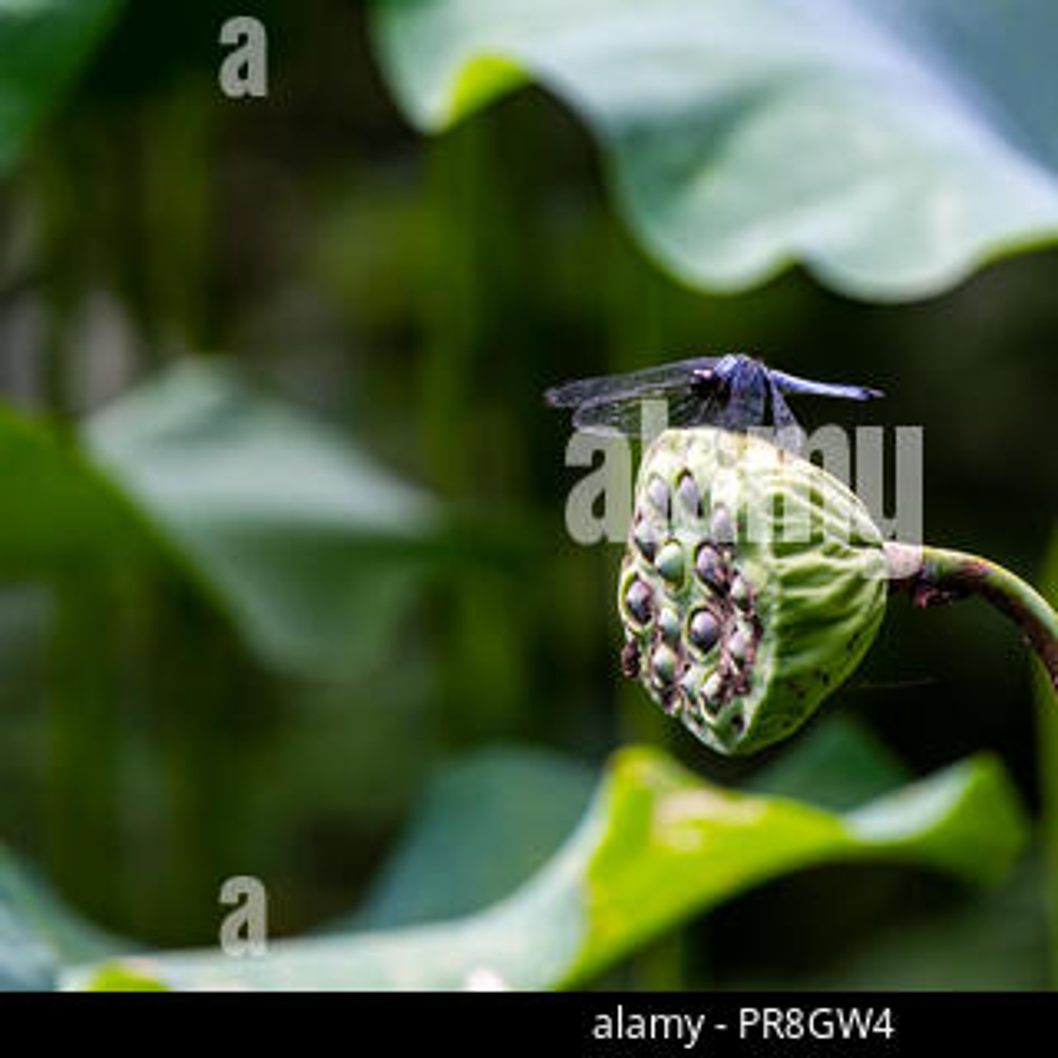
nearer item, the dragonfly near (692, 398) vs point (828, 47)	The dragonfly near (692, 398)
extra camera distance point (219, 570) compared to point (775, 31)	14.0 inches
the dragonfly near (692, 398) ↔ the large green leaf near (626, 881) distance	11.9 inches
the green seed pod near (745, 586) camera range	26.1 inches
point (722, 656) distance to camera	26.2 inches
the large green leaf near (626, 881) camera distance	37.8 inches
